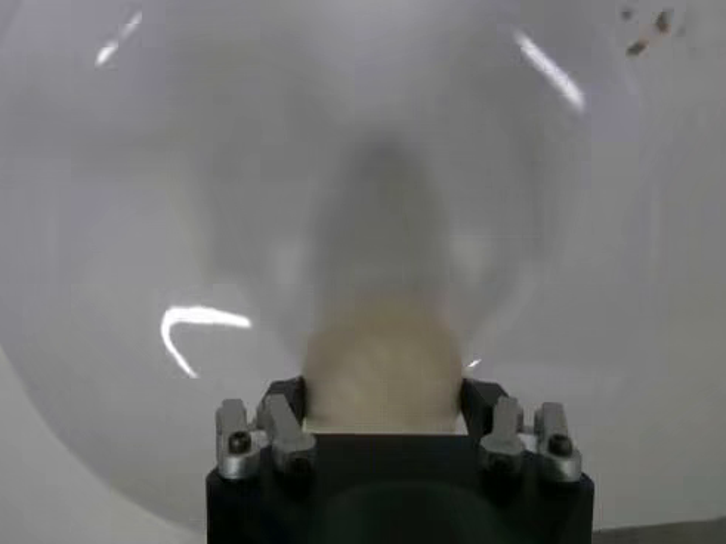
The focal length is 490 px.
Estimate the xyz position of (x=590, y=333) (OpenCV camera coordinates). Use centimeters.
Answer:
(12.7, 3.4, 26.9)

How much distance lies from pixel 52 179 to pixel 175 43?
8.4cm

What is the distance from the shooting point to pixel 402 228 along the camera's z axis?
25.0 cm

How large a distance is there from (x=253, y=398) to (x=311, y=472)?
0.116 meters

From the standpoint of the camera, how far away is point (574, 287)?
10.38 inches

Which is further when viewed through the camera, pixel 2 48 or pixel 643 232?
pixel 643 232

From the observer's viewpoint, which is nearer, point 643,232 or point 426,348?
point 426,348

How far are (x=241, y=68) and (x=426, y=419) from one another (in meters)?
0.183

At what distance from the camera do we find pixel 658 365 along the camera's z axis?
280 mm

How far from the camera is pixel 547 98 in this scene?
0.794 feet

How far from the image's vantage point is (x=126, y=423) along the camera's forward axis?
24.7cm

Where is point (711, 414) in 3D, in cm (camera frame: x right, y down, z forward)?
(20.9, 8.5, 28.8)

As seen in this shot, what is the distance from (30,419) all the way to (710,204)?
1.257 feet

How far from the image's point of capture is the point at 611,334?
27.1 cm

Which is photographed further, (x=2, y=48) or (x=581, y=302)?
(x=581, y=302)

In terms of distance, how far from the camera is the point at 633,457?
0.940 feet

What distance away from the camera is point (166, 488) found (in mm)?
248

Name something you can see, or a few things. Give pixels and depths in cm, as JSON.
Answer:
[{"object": "baozi", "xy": [380, 370], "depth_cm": 21.6}, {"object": "plate", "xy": [150, 223], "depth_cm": 23.6}]
